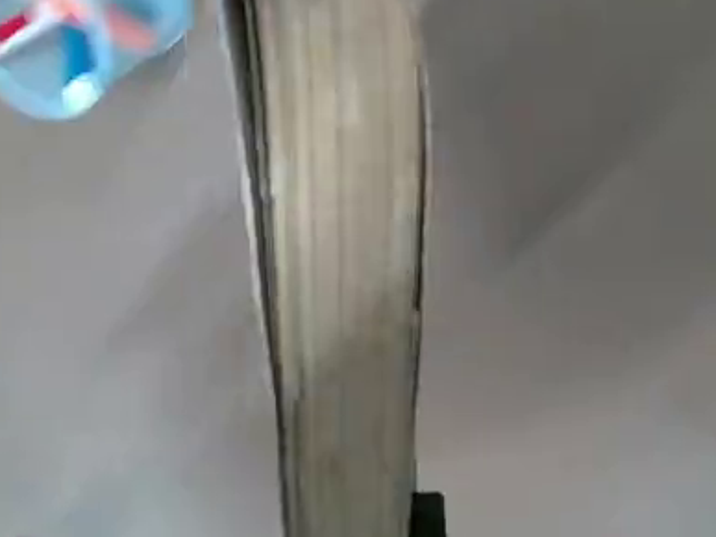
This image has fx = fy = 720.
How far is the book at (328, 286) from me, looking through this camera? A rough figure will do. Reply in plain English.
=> Roughly 81 mm from the viewpoint.
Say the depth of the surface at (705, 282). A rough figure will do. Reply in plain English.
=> That's 458 mm.
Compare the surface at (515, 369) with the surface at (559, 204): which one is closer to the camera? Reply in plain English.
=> The surface at (559, 204) is closer.
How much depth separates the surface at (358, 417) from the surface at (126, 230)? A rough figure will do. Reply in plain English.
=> About 524 mm.
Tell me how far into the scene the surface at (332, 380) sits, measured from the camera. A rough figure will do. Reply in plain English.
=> That's 84 mm.
